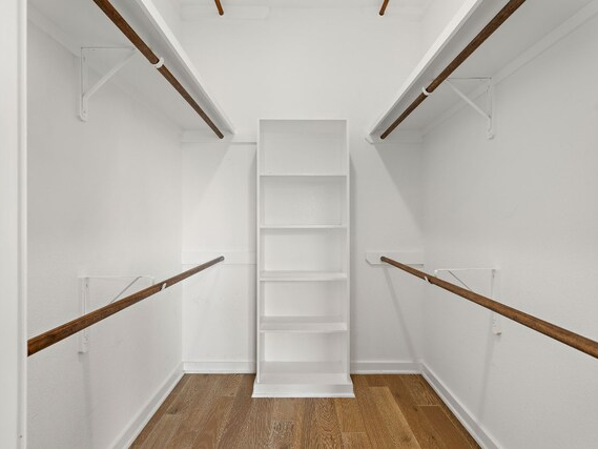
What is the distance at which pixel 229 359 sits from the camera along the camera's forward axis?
8.51 ft

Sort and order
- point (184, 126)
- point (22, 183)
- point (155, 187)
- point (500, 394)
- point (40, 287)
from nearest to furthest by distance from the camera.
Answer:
point (22, 183), point (40, 287), point (500, 394), point (155, 187), point (184, 126)

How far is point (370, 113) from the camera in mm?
2614

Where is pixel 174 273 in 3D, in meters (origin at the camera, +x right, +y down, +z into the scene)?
(-0.77, 0.31, 2.42)

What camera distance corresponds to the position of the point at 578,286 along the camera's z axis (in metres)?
1.18

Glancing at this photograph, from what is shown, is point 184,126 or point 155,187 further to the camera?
point 184,126

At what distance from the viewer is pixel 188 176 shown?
259 cm

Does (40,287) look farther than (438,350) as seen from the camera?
No

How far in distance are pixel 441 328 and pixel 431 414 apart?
0.49 m

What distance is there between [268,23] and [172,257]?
166 cm

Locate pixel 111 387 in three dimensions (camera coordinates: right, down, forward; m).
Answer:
(-0.78, 0.68, 1.61)

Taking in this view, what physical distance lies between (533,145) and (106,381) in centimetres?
187

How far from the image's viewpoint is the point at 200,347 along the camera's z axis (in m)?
2.60

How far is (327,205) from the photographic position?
2.59 metres

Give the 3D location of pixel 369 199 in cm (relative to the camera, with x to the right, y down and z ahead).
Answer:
(47, -17, 261)

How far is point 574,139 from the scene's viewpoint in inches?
47.3

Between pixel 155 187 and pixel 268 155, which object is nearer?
pixel 155 187

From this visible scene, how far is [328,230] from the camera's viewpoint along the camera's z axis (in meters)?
2.58

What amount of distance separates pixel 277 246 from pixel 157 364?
1.01 metres

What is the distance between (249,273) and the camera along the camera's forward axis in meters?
2.60

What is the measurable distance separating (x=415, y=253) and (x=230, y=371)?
4.79 feet

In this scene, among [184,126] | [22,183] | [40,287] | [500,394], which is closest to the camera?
[22,183]

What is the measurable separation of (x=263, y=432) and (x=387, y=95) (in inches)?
84.9
